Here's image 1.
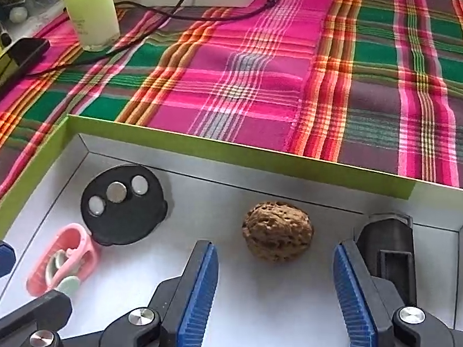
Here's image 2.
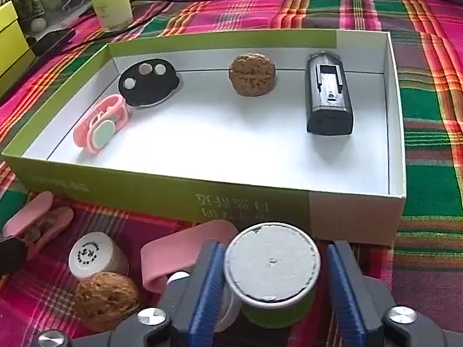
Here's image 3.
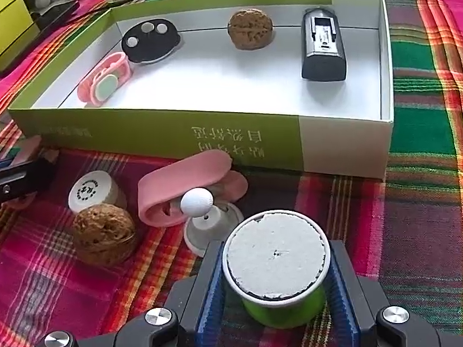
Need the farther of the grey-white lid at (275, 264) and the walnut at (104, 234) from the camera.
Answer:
The walnut
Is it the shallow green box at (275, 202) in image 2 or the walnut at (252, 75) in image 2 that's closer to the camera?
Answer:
The shallow green box
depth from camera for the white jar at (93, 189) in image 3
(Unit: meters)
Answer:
Roughly 0.151 meters
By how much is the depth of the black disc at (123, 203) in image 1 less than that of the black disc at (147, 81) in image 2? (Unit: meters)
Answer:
0.082 meters
